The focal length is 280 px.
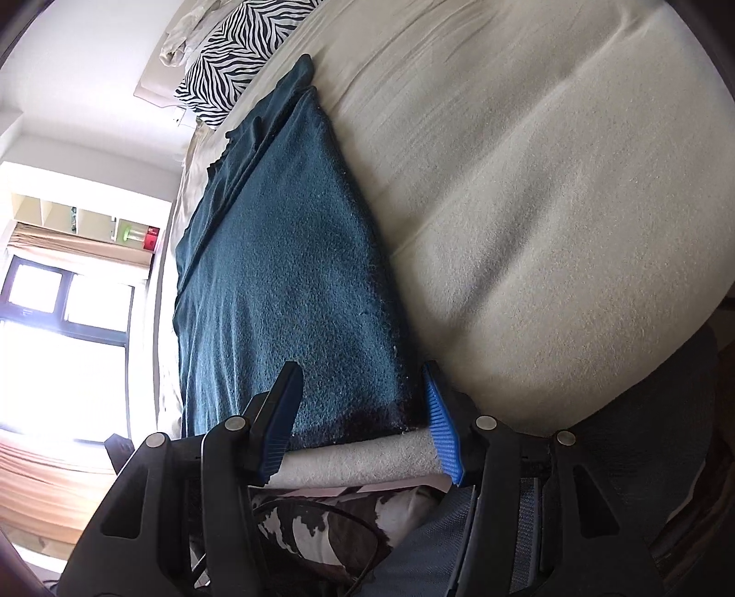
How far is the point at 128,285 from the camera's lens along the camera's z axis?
205.8 centimetres

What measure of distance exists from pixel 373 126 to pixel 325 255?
102 millimetres

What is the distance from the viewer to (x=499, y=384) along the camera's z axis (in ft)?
0.325

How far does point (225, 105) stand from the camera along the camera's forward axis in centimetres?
71.9

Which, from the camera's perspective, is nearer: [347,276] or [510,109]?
[510,109]

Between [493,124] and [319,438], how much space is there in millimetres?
205

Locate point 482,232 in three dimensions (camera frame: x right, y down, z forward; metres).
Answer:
(0.055, -0.026, 0.115)

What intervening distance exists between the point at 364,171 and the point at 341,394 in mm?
145

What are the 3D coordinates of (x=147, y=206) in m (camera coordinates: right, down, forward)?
(-1.716, -0.694, 1.742)

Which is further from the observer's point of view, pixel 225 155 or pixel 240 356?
pixel 225 155

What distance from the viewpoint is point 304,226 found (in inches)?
8.58

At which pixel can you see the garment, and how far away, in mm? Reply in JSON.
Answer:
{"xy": [285, 276], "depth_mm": 221}

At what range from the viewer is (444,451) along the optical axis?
77 millimetres

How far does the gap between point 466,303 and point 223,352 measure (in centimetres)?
26.6

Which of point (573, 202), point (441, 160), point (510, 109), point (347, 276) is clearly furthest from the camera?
point (347, 276)

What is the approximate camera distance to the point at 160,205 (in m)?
1.799

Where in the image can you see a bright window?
[60,331]

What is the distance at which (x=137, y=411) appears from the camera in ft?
5.034

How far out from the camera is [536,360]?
89 millimetres
